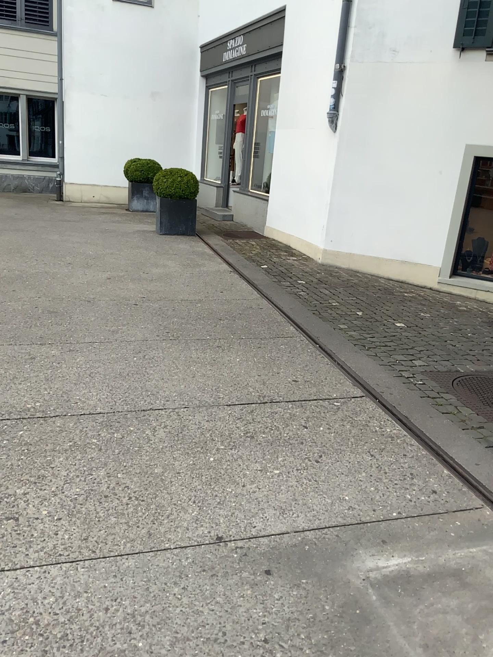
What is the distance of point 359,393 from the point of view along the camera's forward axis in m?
3.42

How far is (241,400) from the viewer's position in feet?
10.5

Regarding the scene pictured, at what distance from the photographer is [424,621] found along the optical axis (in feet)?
5.71

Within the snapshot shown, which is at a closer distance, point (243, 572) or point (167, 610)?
point (167, 610)

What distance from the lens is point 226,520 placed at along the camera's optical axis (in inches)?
84.6

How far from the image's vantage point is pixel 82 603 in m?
1.73

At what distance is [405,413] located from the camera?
3158 mm

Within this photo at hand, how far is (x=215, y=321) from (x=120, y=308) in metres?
0.85

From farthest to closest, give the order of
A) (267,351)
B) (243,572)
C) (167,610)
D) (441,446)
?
(267,351)
(441,446)
(243,572)
(167,610)

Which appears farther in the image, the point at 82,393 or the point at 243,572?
the point at 82,393

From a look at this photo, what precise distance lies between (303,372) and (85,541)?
6.50 feet

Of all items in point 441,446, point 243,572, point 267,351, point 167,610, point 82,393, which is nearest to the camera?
point 167,610

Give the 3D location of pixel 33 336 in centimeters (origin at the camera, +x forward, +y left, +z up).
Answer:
(394, 153, -11)

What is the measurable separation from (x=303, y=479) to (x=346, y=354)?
1.69 meters

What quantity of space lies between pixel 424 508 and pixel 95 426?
1.62 meters

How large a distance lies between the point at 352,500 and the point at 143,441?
1.04m

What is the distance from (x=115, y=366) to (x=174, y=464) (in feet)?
3.94

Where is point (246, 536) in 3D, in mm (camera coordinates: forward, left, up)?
(2070, -4, -815)

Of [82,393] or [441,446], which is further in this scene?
[82,393]

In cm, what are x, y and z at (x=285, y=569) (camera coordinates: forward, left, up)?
(192, -14, -87)

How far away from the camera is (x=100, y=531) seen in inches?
80.9

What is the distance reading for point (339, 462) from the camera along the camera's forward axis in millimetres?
2611

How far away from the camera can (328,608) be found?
177cm
